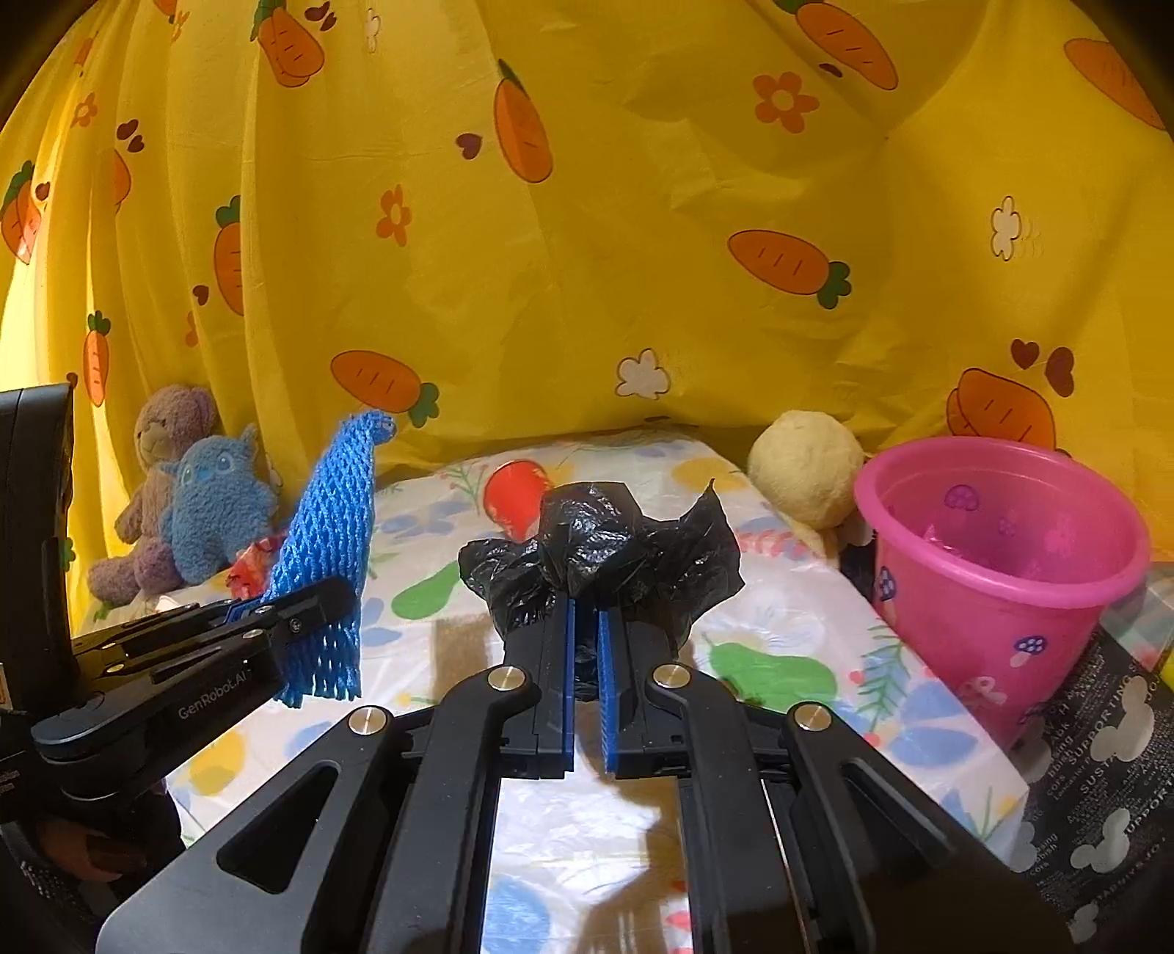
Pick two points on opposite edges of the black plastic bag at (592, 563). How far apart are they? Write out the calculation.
Physical size ≈ 8.8 cm
Endpoints: (458, 559), (738, 568)
Size in the image = sqrt((738 - 458)^2 + (568 - 559)^2) = 280 px
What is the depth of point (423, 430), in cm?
60.8
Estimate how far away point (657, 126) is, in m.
0.442
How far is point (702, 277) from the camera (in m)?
0.516
